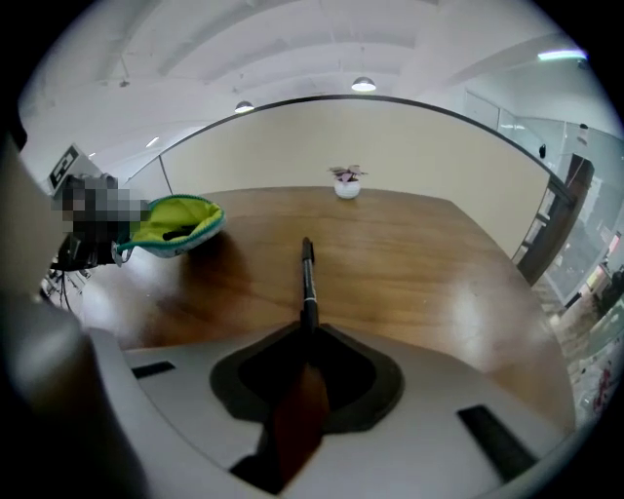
Q: Estimate the distance between the camera and the point at 353,310. Measure in metres.
A: 0.123 m
Q: Is the point at 371,180 farther from the camera than the pen @ 307,278? (yes/no)
A: yes
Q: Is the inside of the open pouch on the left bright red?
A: No, it's yellow-green.
Q: Distance of the pen @ 307,278 relative to the point at 342,150? Measure in metres.
A: 0.393 m
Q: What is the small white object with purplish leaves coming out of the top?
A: It is a small potted plant.
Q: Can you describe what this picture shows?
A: A gripper's wide-angle view of a wooden table in an office, with a black pen at the gripper, an open pouch on the left and a small potted plant near the back.
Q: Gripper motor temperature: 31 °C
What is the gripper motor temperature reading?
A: The gripper motor temperature is 31 °C.
